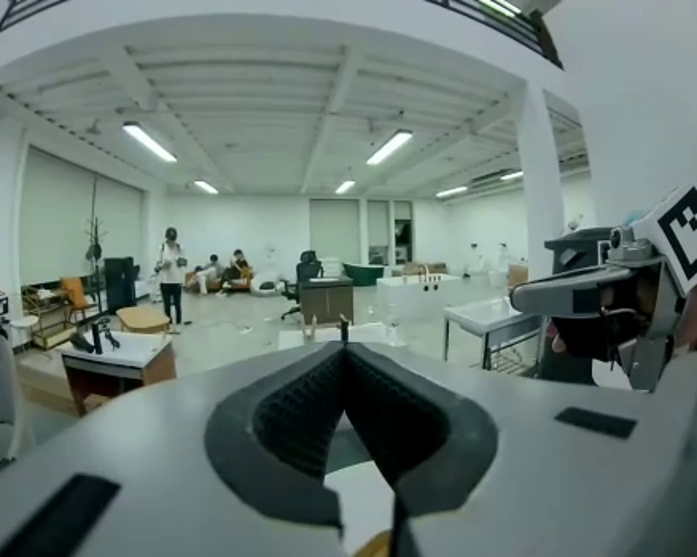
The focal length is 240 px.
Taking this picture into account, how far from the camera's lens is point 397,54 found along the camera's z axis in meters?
1.175

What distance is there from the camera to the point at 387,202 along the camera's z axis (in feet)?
16.550

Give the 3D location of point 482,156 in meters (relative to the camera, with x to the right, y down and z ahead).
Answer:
(2.575, -2.176, 3.787)

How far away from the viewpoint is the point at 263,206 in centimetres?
512.3

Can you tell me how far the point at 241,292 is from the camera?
5702 mm

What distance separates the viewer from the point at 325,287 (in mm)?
3549

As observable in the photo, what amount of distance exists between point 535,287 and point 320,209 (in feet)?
17.578

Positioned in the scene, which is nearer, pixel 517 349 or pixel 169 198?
pixel 517 349

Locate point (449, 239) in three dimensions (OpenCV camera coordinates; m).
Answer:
(2.283, -0.817, 5.155)

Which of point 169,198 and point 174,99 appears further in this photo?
point 169,198

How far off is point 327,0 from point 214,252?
525.2 cm

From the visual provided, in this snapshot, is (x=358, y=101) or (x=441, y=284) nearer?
(x=358, y=101)

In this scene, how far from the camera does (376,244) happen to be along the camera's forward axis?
17.185ft

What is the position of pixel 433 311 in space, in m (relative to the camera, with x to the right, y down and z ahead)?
(1.514, 0.615, 4.269)

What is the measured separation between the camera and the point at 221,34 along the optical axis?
861 mm

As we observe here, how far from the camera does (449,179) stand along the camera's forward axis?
15.473 ft

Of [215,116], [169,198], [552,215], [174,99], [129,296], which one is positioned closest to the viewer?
[552,215]

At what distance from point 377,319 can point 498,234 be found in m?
3.439

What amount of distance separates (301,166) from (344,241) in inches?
76.48

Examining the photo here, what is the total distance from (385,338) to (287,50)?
225.2 cm

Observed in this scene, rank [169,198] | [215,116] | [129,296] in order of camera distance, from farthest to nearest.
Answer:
1. [169,198]
2. [129,296]
3. [215,116]

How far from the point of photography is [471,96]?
1.947m

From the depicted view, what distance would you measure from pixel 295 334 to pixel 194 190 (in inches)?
199.48
